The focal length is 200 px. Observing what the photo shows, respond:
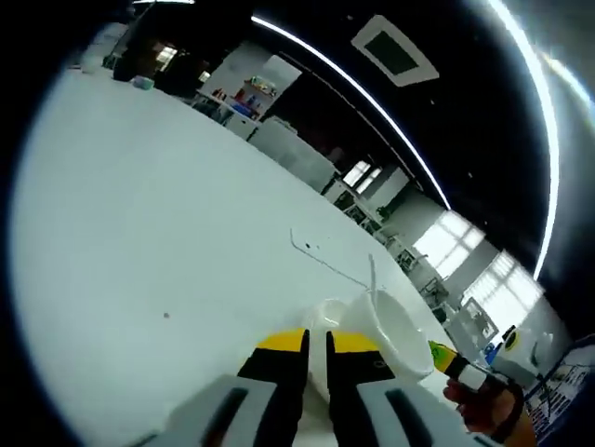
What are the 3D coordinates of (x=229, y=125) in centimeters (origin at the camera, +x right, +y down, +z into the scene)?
(-119.9, -167.4, 227.7)

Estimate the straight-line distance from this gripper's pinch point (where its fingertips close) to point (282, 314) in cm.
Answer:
5.8

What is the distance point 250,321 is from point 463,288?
4935mm

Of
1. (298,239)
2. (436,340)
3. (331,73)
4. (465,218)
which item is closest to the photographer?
(298,239)

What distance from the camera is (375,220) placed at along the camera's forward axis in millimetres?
3787

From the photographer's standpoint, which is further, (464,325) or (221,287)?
(464,325)

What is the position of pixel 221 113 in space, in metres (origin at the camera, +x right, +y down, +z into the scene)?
(-2.152, -3.046, 3.550)

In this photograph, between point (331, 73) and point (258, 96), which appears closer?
point (258, 96)

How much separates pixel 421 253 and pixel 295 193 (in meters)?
5.34

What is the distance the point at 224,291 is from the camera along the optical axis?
147 millimetres

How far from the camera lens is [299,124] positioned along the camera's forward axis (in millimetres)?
4473

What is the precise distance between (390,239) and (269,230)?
12.778 ft

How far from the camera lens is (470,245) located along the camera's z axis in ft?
12.23

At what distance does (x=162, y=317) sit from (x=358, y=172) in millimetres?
6171

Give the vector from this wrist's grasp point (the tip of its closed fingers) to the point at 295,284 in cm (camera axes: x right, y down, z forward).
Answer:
(-1.8, -0.1, 10.2)

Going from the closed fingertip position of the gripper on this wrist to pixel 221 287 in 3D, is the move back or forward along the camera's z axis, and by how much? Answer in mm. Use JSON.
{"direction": "forward", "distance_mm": 23}

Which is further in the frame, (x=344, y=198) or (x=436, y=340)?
(x=344, y=198)

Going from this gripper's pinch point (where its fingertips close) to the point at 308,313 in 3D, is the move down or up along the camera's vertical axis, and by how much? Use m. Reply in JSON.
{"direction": "down", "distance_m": 0.025}

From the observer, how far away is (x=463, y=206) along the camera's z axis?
12.321 feet

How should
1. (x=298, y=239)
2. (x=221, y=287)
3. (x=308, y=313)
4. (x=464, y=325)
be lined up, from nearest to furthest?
(x=221, y=287)
(x=308, y=313)
(x=298, y=239)
(x=464, y=325)

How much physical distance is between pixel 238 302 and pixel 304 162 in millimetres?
885

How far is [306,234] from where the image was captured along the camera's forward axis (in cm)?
37.6

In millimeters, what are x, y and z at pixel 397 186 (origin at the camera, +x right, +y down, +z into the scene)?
(2741, -1778, 5757)

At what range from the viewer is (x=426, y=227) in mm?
5096

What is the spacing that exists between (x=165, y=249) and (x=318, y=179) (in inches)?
35.68

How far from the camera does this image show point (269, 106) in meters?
2.92

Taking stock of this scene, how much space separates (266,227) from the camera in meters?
0.28
